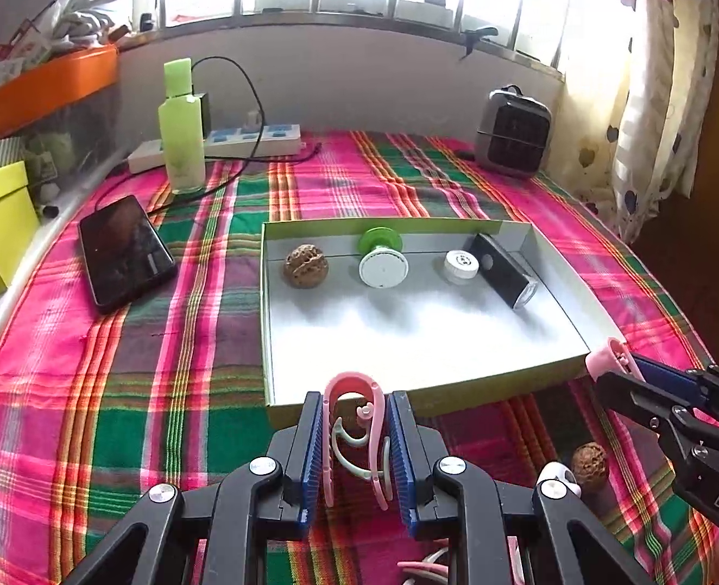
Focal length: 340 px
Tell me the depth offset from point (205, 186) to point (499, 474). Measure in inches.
-7.9
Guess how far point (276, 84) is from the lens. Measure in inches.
20.2
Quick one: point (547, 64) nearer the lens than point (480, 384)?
nope
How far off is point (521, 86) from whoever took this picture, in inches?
23.0
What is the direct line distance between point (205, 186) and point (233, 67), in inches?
12.0
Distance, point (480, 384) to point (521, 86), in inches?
28.9
